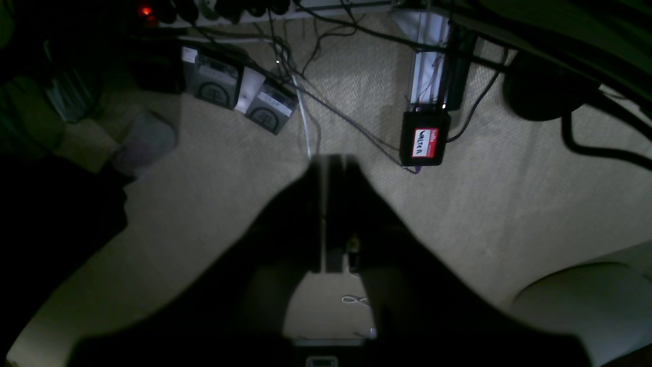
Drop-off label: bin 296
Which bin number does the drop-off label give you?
The label gives bin 296.
Taking depth into account, what's the distance between the red label at (425,142) and the surface at (328,306)? Answer in a sentence.
They're about 71.6 cm apart.
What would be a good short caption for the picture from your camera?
A dark gripper above a dim surface cluttered with cables and small devices.
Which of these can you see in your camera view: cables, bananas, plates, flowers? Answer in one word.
Cables
The red label at (425,142) is how far from the camera? Tell me briefly.
Roughly 64.4 cm from the viewpoint.
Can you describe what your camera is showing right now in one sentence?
A dark gripper reaches in from the bottom over a dim, greyish-beige surface, with tangled cables, small dark box-like items and other dark equipment along the top.
